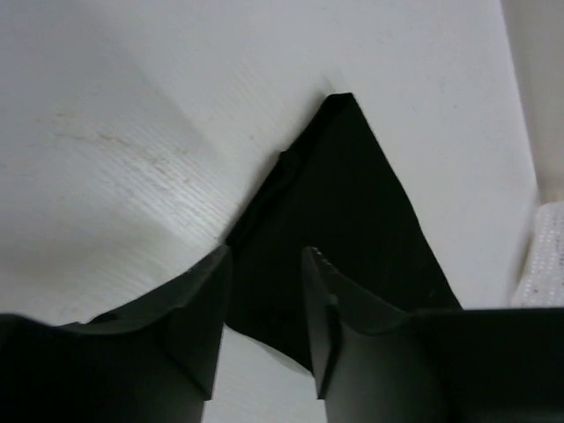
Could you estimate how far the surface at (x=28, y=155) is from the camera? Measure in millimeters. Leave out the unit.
136
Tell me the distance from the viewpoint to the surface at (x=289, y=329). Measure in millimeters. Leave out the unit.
237
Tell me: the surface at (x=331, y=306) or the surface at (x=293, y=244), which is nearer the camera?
surface at (x=331, y=306)
